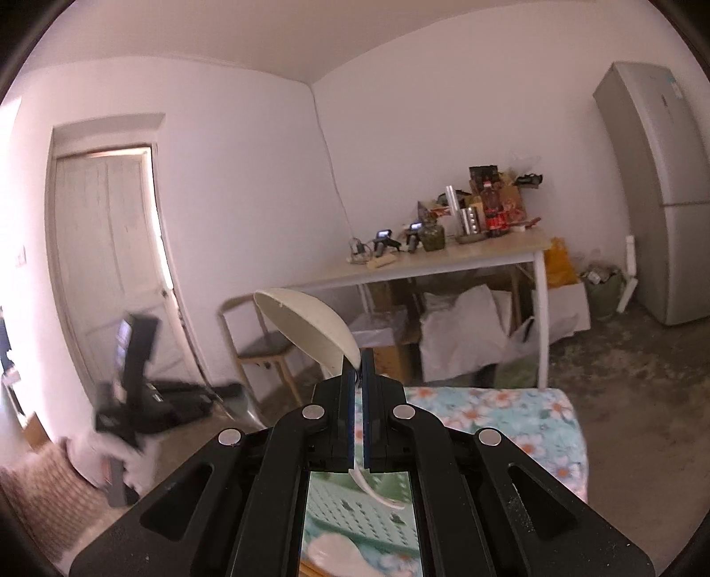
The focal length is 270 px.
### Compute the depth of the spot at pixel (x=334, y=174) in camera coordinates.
roughly 2.54 m

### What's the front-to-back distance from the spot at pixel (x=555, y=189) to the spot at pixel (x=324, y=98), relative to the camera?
roughly 0.85 m

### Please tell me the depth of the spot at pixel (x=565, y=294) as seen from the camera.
roughly 1.29 m

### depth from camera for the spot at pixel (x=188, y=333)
roughly 1.43 m

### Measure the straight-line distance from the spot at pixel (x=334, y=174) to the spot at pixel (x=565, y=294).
roughly 2.27 m

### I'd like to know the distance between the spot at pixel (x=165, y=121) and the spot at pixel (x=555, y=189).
roughly 2.81 m

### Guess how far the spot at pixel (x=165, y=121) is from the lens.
roughly 1.26 m

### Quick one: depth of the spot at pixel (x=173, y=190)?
roughly 1.36 m

